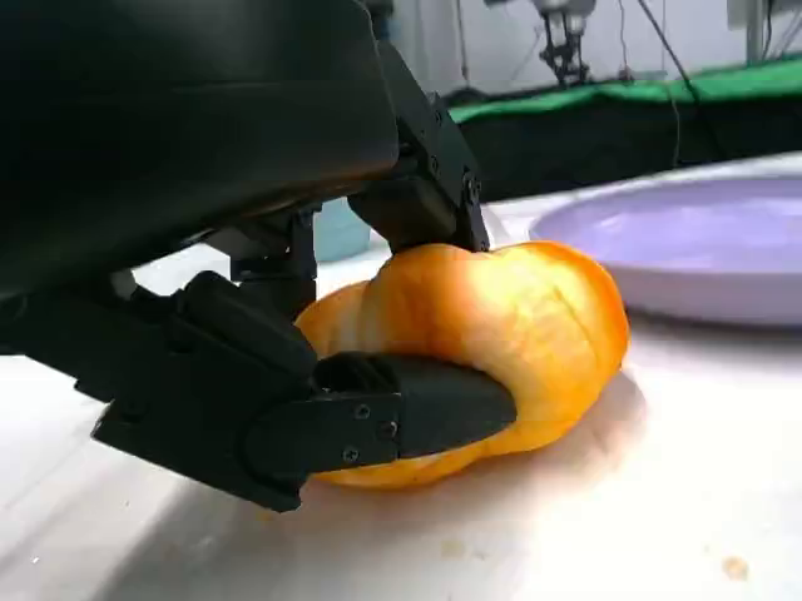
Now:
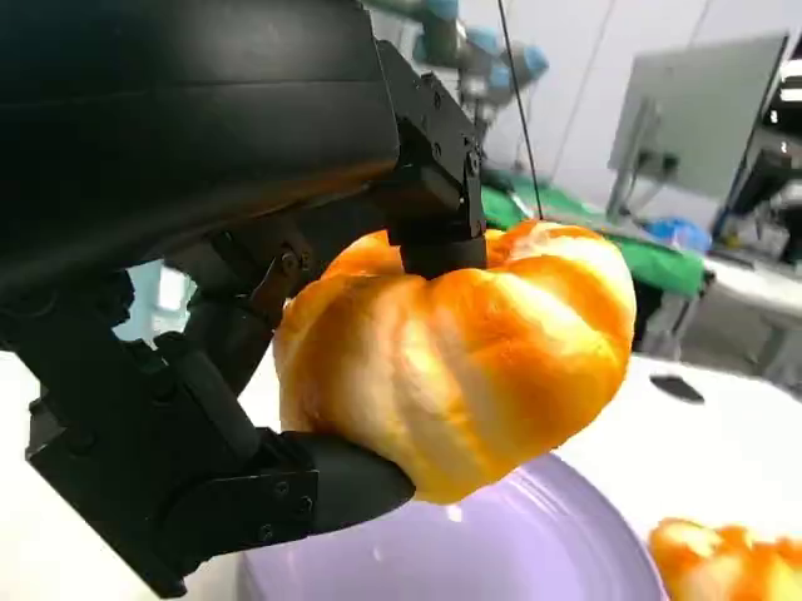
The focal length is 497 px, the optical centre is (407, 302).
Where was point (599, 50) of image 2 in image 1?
out of view
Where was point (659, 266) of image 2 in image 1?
out of view
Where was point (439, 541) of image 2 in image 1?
[747, 260]
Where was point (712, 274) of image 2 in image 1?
out of view
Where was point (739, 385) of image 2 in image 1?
out of view
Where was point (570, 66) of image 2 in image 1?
out of view
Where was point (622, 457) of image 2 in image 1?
out of view
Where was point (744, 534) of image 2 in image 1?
out of view
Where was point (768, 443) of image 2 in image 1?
out of view
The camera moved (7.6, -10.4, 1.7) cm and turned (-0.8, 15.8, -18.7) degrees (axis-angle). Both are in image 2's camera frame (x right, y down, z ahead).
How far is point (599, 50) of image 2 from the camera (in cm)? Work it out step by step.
Same point in image 1: out of view, so can't triangulate
Depth by eye ≈ 206.7 cm
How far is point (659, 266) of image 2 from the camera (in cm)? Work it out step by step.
Same point in image 1: out of view, so can't triangulate
Depth by eye ≈ 89.8 cm
